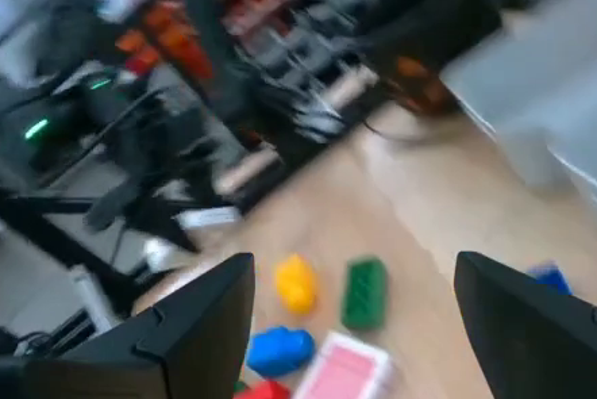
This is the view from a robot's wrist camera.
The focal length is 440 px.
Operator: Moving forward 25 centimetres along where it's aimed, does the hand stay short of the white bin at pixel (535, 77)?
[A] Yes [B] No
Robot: [A] Yes
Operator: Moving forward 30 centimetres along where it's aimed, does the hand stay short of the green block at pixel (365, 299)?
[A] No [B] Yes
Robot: [A] No
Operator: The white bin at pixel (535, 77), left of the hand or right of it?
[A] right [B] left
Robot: [A] right
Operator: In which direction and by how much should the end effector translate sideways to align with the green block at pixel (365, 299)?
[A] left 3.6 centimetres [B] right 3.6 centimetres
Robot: [B] right 3.6 centimetres
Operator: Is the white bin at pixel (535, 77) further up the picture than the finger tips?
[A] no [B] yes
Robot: [B] yes
